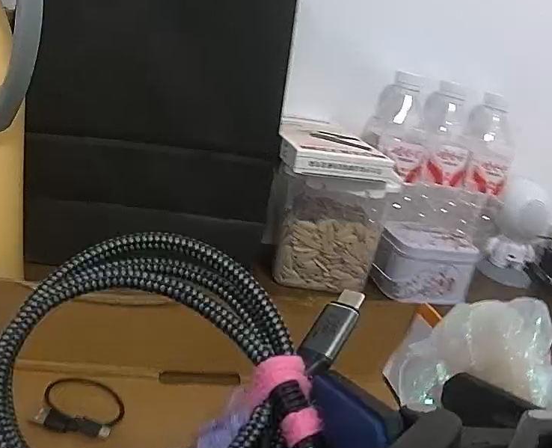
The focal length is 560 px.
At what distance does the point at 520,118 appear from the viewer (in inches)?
27.20

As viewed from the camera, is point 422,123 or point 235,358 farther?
point 422,123

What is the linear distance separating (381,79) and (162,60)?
0.906 feet

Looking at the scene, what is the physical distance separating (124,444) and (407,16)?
1.782ft

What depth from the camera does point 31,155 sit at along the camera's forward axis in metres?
0.476

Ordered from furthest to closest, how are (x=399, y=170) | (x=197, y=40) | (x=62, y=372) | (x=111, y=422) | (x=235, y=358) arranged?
1. (x=399, y=170)
2. (x=197, y=40)
3. (x=235, y=358)
4. (x=62, y=372)
5. (x=111, y=422)

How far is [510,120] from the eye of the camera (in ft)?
2.262

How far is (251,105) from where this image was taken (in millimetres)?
500

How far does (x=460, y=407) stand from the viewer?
0.184m

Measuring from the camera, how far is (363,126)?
652 mm

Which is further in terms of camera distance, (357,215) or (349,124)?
(349,124)

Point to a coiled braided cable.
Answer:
(150, 385)

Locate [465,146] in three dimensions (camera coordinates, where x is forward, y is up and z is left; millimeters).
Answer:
(647, 92, -232)

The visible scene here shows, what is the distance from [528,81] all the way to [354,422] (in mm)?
684

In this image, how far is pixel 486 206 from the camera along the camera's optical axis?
0.666 m

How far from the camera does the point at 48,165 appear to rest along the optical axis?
483mm

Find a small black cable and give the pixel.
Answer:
(79, 411)

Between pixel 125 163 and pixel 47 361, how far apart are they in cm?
21.0

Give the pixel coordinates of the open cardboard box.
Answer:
(367, 333)

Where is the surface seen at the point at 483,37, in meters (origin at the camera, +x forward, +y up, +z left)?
(0.642, 0.230, -0.269)
